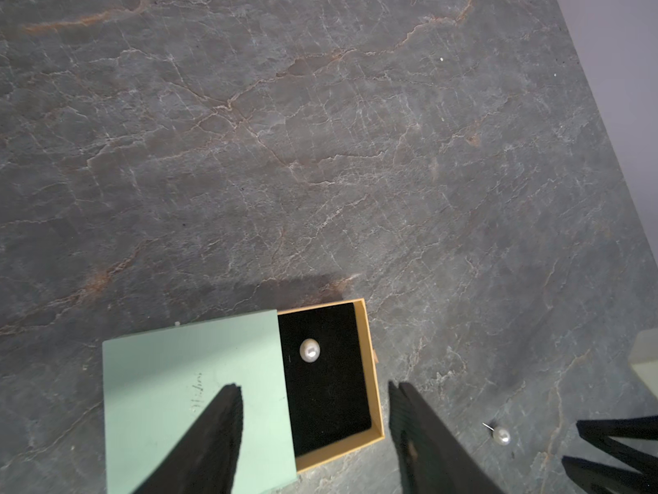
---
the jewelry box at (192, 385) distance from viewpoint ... 15 cm
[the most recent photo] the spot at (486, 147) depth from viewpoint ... 34 cm
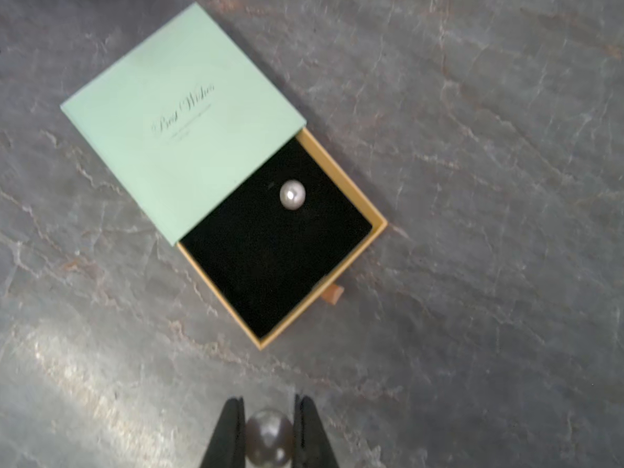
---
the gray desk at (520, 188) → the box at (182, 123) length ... 21 cm
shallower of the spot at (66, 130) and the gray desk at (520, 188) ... the spot at (66, 130)
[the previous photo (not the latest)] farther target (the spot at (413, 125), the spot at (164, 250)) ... the spot at (413, 125)
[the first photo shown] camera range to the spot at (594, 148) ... 44 cm
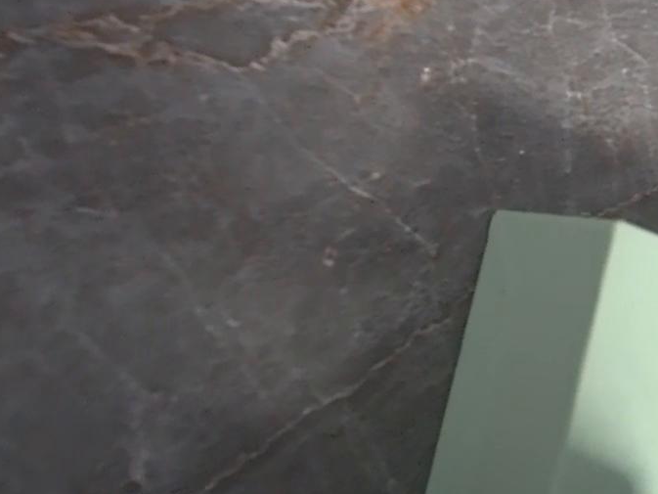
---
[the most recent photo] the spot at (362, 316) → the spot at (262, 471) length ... 3 cm
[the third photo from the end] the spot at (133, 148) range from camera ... 18 cm
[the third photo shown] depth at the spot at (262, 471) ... 11 cm
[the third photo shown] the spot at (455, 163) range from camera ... 12 cm
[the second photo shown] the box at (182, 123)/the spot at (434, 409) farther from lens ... the spot at (434, 409)
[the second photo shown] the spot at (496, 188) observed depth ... 24 cm
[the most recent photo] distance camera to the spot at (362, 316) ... 11 cm
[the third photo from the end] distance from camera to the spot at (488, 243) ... 31 cm
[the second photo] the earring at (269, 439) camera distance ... 9 cm
